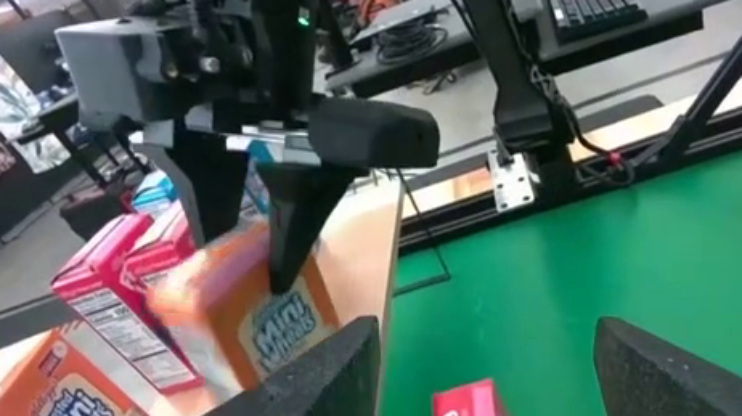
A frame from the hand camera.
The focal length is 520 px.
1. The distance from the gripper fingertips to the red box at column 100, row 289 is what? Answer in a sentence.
From the fingertips, the distance to the red box at column 100, row 289 comes to 33.4 centimeters.
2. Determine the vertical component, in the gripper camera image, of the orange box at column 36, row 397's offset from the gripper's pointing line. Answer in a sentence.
Aligning the fingers with the orange box at column 36, row 397, as seen in the wrist camera, takes a vertical move of 10.7 centimeters down.
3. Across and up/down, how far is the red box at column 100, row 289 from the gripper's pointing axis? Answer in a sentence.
In the gripper frame, pointing the fingers straight at the red box at column 100, row 289 calls for a shift of 23.9 centimeters left and 8.9 centimeters down.
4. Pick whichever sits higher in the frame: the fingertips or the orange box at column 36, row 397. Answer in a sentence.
The fingertips are higher in the frame.
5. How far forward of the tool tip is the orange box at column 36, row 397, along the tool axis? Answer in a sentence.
Measured along the approach axis, the fingertips are short of the orange box at column 36, row 397 by 12.4 centimeters.
